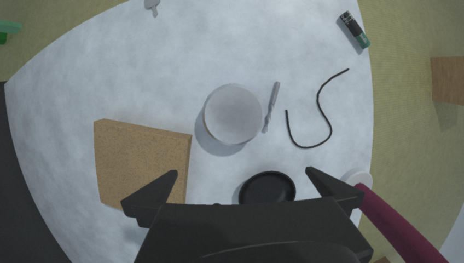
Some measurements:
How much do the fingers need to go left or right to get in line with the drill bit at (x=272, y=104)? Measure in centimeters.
Something like 5.3 centimeters to the right.
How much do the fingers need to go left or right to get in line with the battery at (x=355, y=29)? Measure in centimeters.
Something like 20.1 centimeters to the right.
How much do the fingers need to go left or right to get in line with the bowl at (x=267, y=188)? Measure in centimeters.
Something like 5.4 centimeters to the right.
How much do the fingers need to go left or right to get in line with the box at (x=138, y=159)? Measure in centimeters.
Something like 15.1 centimeters to the left.
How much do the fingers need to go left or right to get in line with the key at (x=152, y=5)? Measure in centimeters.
Something like 13.4 centimeters to the left.
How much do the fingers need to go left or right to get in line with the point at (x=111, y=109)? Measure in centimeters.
Something like 21.3 centimeters to the left.
